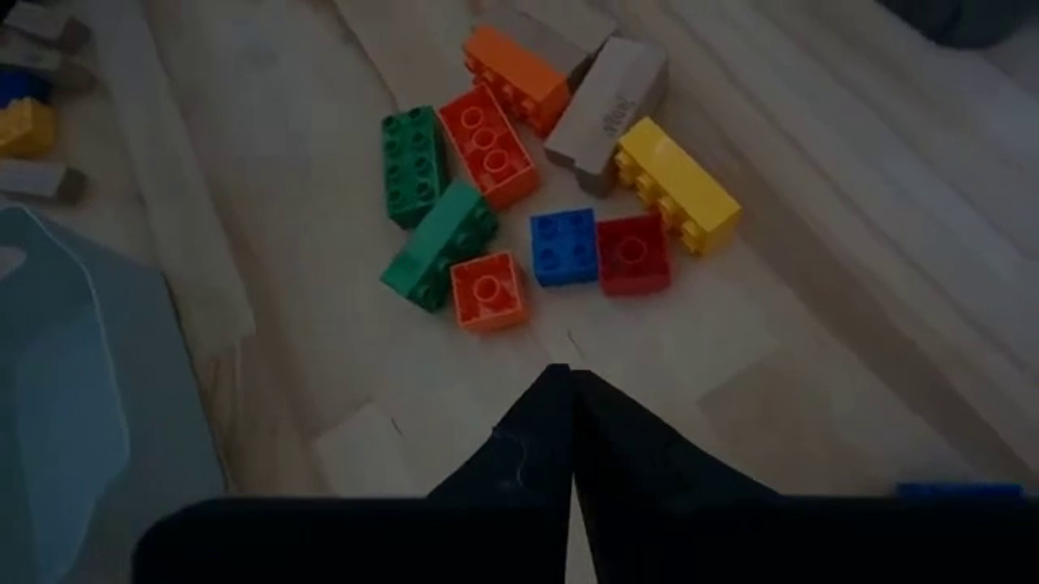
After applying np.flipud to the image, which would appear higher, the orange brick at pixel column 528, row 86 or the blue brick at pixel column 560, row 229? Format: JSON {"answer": "the blue brick"}
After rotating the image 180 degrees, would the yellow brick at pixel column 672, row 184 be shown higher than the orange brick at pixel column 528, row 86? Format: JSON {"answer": "yes"}
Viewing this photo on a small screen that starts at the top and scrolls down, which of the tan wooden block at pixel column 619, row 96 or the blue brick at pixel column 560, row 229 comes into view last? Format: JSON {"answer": "the blue brick"}
